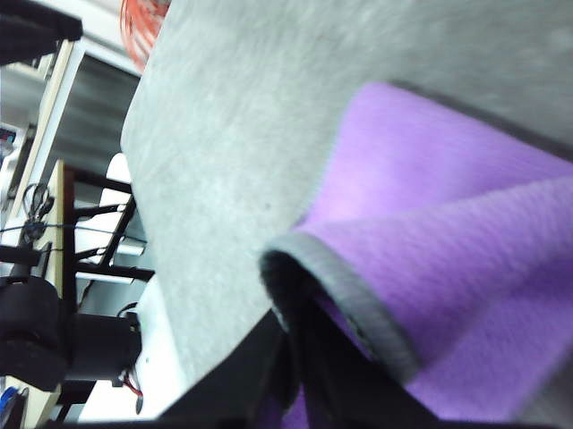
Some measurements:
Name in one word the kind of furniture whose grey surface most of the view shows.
table
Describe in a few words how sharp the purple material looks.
blurry and out of focus
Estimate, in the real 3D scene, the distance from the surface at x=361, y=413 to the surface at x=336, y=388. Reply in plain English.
About 8 mm.
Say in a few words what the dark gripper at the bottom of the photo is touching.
a purple cloth with grey edging
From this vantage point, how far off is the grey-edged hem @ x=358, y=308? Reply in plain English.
Around 80 mm.
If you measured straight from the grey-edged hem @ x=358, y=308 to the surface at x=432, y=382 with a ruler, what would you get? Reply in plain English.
It's about 65 mm.
